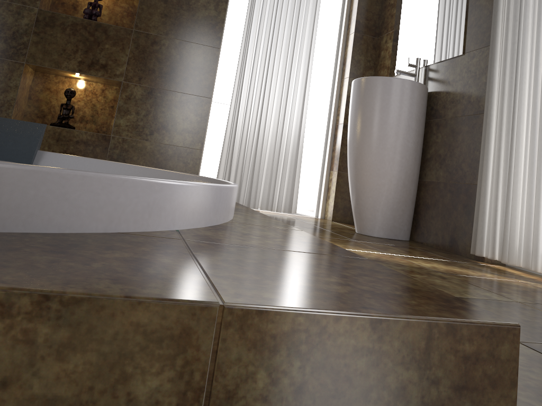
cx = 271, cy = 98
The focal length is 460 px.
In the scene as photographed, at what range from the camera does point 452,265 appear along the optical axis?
6.13 feet

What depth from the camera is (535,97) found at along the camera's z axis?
6.45 ft

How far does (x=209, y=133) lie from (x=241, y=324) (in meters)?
5.22

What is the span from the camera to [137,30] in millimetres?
3051

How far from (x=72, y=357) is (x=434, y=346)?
343mm

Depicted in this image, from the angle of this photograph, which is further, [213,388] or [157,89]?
[157,89]

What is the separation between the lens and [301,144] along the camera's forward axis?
10.7 ft

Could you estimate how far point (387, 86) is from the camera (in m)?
2.60

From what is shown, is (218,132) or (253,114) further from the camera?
(218,132)

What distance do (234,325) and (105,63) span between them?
2.79 meters

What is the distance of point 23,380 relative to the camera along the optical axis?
358 millimetres

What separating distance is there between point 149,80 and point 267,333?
2.76 meters

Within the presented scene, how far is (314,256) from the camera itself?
75 centimetres

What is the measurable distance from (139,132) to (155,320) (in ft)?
8.82

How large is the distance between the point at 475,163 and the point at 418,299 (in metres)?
1.95

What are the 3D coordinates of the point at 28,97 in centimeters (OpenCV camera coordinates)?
(-162, 0, 307)

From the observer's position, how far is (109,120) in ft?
10.5

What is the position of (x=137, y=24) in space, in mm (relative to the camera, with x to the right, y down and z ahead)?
(-892, -490, 3054)

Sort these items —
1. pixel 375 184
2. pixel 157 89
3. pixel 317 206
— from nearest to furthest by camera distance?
1. pixel 375 184
2. pixel 157 89
3. pixel 317 206

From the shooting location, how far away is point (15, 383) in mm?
357

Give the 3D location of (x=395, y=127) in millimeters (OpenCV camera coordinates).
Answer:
(694, 166, 2556)

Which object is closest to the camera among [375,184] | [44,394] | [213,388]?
[44,394]
